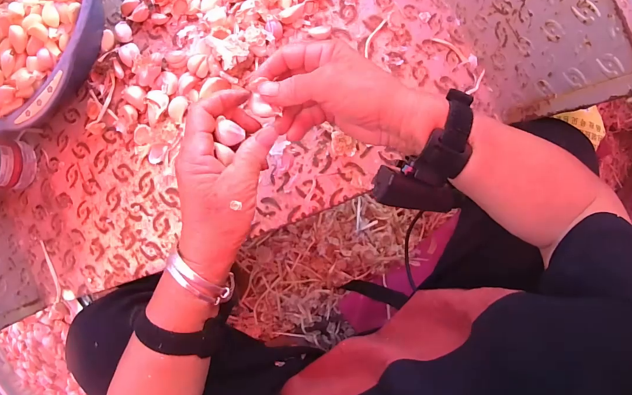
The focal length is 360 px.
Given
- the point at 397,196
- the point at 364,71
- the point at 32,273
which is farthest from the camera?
the point at 32,273

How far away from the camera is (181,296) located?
23.7 centimetres

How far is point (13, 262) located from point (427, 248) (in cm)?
71.9

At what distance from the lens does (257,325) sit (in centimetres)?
75.1

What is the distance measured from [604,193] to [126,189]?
1.584 feet

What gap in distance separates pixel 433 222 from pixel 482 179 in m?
0.506

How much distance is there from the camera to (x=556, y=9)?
23.6 centimetres

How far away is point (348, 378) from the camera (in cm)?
30.6

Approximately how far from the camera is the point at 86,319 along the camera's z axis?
301mm

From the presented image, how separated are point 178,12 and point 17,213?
0.352 metres

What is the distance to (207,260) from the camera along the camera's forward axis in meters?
0.243

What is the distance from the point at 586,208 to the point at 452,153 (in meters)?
0.128

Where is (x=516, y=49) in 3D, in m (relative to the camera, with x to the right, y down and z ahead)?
(0.218, -0.149, 0.317)

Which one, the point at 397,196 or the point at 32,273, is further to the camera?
the point at 32,273

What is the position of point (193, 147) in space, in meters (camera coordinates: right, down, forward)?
(-0.084, -0.034, 0.237)

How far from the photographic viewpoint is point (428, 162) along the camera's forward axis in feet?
0.870

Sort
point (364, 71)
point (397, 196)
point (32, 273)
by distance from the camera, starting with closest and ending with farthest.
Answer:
point (364, 71), point (397, 196), point (32, 273)

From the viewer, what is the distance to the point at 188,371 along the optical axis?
0.827 feet

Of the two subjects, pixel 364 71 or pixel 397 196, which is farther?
pixel 397 196

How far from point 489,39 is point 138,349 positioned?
46.5cm

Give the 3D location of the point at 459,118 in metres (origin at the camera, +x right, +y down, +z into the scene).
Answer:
(0.109, -0.057, 0.251)

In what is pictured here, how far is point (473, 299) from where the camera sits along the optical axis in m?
0.262
